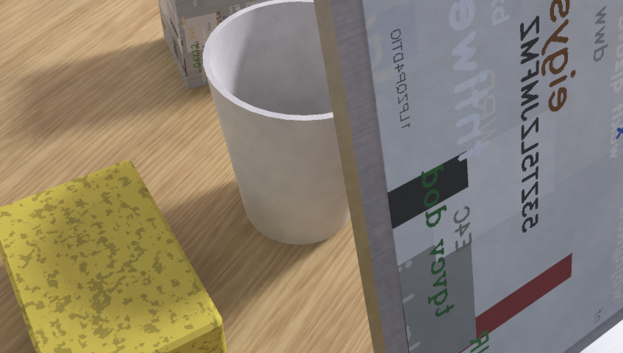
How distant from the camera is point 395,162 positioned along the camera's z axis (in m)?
0.191

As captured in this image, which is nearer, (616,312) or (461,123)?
(461,123)

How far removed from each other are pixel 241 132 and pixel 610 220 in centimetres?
15.7

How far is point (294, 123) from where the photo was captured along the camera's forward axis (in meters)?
0.267

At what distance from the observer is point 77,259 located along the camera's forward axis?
0.291m

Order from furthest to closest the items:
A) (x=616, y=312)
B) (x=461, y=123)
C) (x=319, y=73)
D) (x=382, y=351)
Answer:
(x=319, y=73) > (x=616, y=312) > (x=382, y=351) > (x=461, y=123)

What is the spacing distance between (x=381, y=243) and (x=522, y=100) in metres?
0.065

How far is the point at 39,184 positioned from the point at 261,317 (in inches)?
6.04

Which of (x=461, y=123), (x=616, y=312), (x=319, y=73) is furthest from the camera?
(x=319, y=73)

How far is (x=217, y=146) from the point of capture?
1.300 ft

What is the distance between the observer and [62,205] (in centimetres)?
31.0

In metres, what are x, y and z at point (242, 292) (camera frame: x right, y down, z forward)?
(-0.034, 0.058, 0.329)

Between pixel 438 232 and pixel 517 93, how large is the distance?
5.1 centimetres

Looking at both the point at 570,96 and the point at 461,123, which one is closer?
the point at 461,123

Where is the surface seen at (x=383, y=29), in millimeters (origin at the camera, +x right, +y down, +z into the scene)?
(19, -38, 171)

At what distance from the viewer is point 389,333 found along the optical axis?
0.716 feet

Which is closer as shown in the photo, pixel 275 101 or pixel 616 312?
pixel 616 312

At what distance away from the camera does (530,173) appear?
22.8cm

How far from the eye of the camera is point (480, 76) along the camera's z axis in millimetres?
197

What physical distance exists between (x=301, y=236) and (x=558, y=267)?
0.131 m

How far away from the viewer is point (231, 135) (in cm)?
29.6

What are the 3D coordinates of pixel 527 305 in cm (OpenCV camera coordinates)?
(8.4, 5.0, 25.8)

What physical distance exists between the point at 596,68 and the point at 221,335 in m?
0.179
